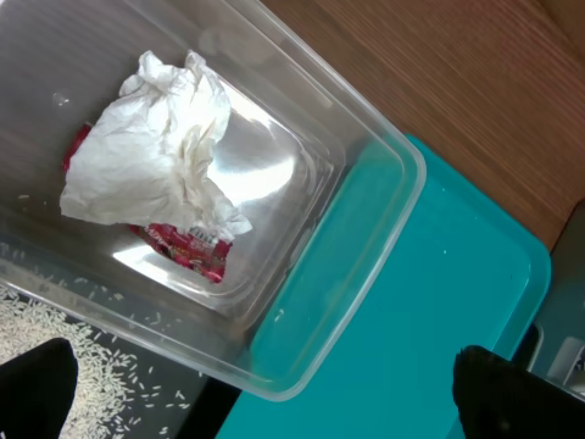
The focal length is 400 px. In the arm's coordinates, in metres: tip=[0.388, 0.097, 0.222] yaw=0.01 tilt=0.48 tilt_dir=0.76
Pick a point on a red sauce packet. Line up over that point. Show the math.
Red sauce packet: pixel (194, 249)
Going straight down, the gripper lands at: (169, 234)
Error right in the image ≈ 0.017 m
Error up in the image ≈ -0.012 m
Image right, in the arm's axes = (cos(yaw), sin(yaw)) = (cos(0.01), sin(0.01)) = (1.000, 0.010)
Image up, in the arm's axes = (-sin(yaw), cos(yaw)) = (-0.010, 1.000)
Move = error right · image right + error up · image up = 0.017 · (1.000, 0.010) + (-0.012) · (-0.010, 1.000) = (0.017, -0.012) m
New position = tip + move = (0.388, 0.097) + (0.017, -0.012) = (0.405, 0.085) m
Length of the move = √(0.017² + (-0.012)²) = 0.021 m
Lined up already (within 0.02 m)? 0.021 ≥ 0.02, so no
